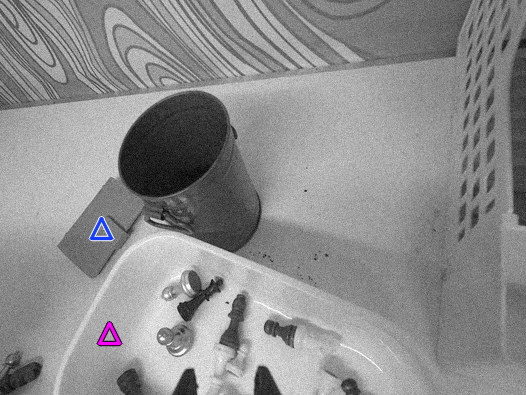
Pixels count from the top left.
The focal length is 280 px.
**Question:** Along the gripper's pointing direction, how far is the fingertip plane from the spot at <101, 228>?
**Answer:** ~23.6 centimetres

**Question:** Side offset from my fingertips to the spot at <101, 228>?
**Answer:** 15.4 centimetres left

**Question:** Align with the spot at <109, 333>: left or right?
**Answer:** left

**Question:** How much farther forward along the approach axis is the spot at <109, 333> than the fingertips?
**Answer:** ~12.3 centimetres

